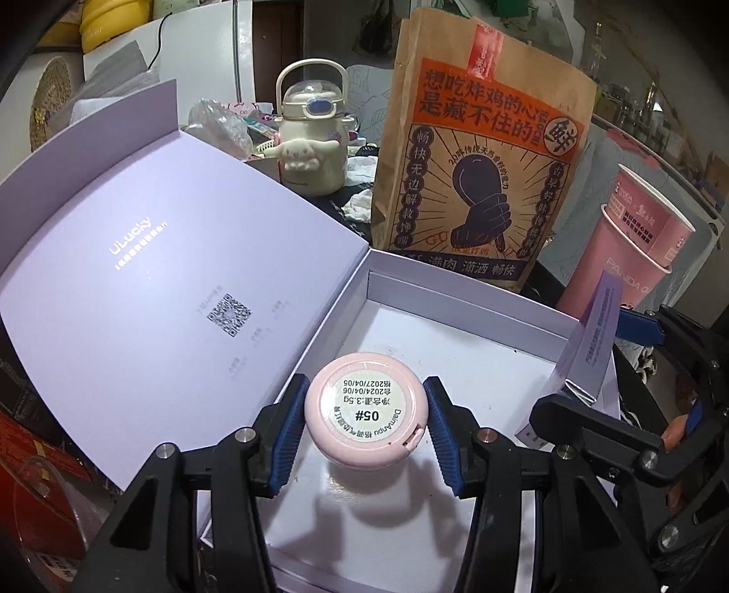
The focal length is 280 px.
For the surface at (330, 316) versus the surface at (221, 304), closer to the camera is the surface at (221, 304).
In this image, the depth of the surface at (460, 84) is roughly 123 millimeters.
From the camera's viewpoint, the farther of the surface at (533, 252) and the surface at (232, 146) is the surface at (232, 146).
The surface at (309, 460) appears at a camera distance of 160 millimeters.
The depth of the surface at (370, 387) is 105 millimeters.
